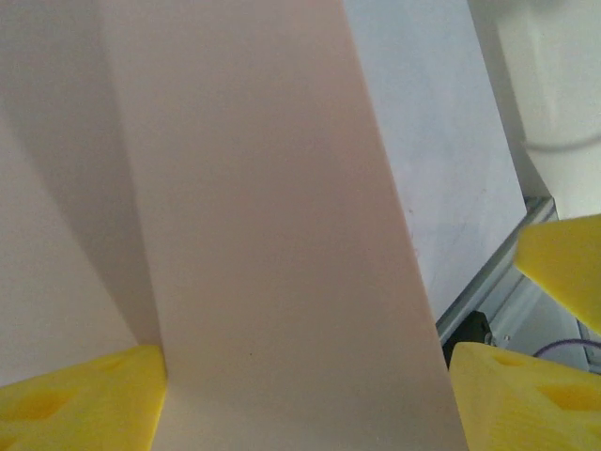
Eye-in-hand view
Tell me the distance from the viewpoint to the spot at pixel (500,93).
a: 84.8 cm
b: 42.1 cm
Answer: b
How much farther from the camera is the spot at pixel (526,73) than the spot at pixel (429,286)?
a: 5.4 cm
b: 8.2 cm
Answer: b
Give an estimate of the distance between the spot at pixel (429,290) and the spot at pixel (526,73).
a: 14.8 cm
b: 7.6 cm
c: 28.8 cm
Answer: c
